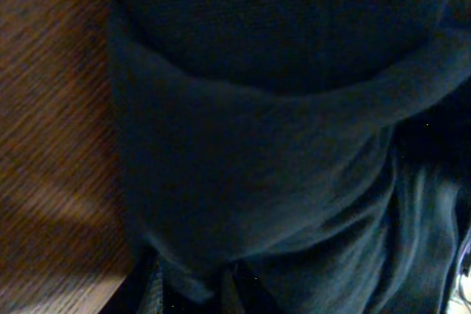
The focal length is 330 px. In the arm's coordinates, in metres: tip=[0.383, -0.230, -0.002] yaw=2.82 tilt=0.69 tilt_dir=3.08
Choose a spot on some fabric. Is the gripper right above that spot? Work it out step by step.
Fabric: pixel (278, 60)
Going straight down, the gripper lands at: (190, 266)
Error right in the picture ≈ 0.014 m
Error up in the picture ≈ 0.057 m
Picture right, in the arm's axes = (cos(yaw), sin(yaw)) = (cos(2.82), sin(2.82)) = (-0.949, 0.316)
Picture up, in the arm's axes = (-sin(yaw), cos(yaw)) = (-0.316, -0.949)
Move = error right · picture right + error up · picture up = 0.014 · (-0.949, 0.316) + 0.057 · (-0.316, -0.949) = (-0.031, -0.050) m
New position = tip + move = (0.383, -0.230) + (-0.031, -0.050) = (0.352, -0.280) m
Distance to move = √((-0.031)² + (-0.050)²) = 0.059 m
Lined up (within 0.02 m)? 0.059 ≥ 0.02, so no
